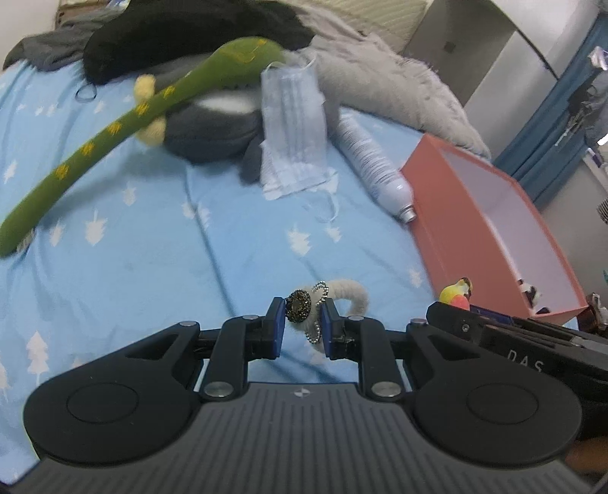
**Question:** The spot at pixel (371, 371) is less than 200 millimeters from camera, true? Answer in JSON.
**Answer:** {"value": true}

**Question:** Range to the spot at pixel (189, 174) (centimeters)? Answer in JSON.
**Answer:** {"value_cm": 32.2}

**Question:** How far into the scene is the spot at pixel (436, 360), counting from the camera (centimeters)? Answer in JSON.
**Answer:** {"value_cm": 6.9}

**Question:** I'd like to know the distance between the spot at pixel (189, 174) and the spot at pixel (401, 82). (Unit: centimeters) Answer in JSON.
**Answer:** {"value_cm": 62.6}

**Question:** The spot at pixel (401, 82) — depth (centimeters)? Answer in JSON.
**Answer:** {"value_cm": 65.6}

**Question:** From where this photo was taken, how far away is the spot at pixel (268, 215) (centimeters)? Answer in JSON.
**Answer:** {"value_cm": 34.4}

